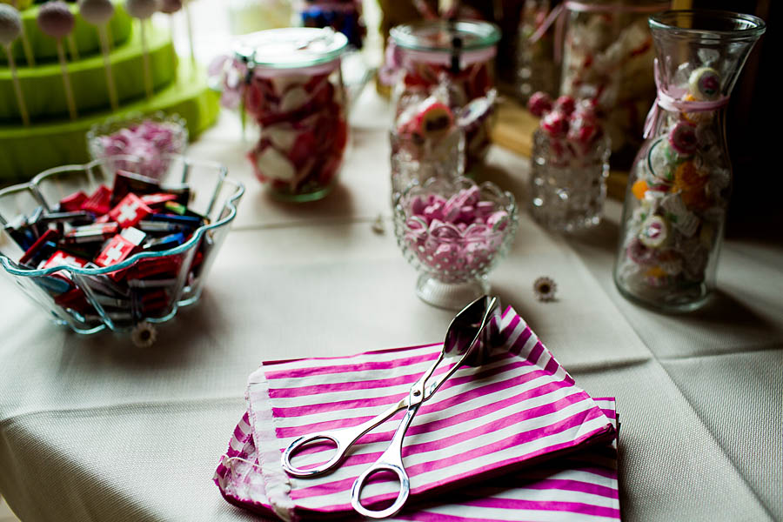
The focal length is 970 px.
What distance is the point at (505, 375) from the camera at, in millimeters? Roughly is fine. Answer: Maybe 638 mm.
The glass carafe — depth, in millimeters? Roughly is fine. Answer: Estimated at 695 mm.
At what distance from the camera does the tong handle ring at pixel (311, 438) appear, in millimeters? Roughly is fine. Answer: The camera is 589 mm from the tong handle ring at pixel (311, 438).
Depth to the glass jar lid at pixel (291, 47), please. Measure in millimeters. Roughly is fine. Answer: 879 mm.
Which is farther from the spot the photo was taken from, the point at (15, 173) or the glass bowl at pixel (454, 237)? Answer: The point at (15, 173) is more distant.
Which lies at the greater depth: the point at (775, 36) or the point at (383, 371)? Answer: I'd go with the point at (775, 36).
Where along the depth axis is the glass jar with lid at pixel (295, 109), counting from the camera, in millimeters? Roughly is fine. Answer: About 867 mm from the camera.
